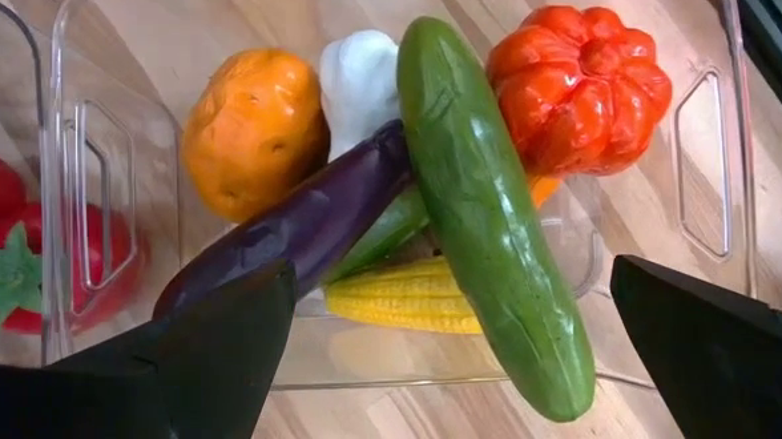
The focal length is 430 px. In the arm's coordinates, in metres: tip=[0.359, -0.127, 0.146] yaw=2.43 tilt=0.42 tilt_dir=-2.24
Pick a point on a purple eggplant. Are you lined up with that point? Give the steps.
Purple eggplant: pixel (301, 232)
Spot straight below the gripper: (450, 259)
Error right in the picture ~ -0.062 m
Error up in the picture ~ 0.010 m
Picture right, in the arm's axes = (cos(yaw), sin(yaw)) = (cos(2.43), sin(2.43)) = (-0.757, 0.653)
Picture up, in the arm's axes = (-sin(yaw), cos(yaw)) = (-0.653, -0.757)
Move = error right * picture right + error up * picture up = -0.062 * (-0.757, 0.653) + 0.010 * (-0.653, -0.757) = (0.040, -0.048) m
New position = tip + move = (0.359, -0.127) + (0.040, -0.048) = (0.399, -0.175) m
Length of the move = sqrt(0.040**2 + (-0.048)**2) = 0.062 m
Lined up (within 0.02 m)? 0.062 >= 0.02, so no
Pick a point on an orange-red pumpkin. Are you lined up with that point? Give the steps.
Orange-red pumpkin: pixel (580, 87)
Spot straight below the gripper: (450, 259)
Error right in the picture ~ 0.052 m
Error up in the picture ~ 0.068 m
Picture right, in the arm's axes = (cos(yaw), sin(yaw)) = (cos(2.43), sin(2.43)) = (-0.757, 0.653)
Picture up, in the arm's axes = (-sin(yaw), cos(yaw)) = (-0.653, -0.757)
Move = error right * picture right + error up * picture up = 0.052 * (-0.757, 0.653) + 0.068 * (-0.653, -0.757) = (-0.084, -0.018) m
New position = tip + move = (0.359, -0.127) + (-0.084, -0.018) = (0.275, -0.145) m
Length of the move = sqrt((-0.084)**2 + (-0.018)**2) = 0.086 m
Lined up (within 0.02 m)? 0.086 >= 0.02, so no
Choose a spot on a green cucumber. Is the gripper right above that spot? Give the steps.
Green cucumber: pixel (487, 213)
Spot straight below the gripper: (450, 259)
Error right in the picture ~ 0.013 m
Error up in the picture ~ 0.018 m
Picture right, in the arm's axes = (cos(yaw), sin(yaw)) = (cos(2.43), sin(2.43)) = (-0.757, 0.653)
Picture up, in the arm's axes = (-sin(yaw), cos(yaw)) = (-0.653, -0.757)
Move = error right * picture right + error up * picture up = 0.013 * (-0.757, 0.653) + 0.018 * (-0.653, -0.757) = (-0.022, -0.005) m
New position = tip + move = (0.359, -0.127) + (-0.022, -0.005) = (0.337, -0.132) m
Length of the move = sqrt((-0.022)**2 + (-0.005)**2) = 0.023 m
Lined up (within 0.02 m)? 0.023 >= 0.02, so no
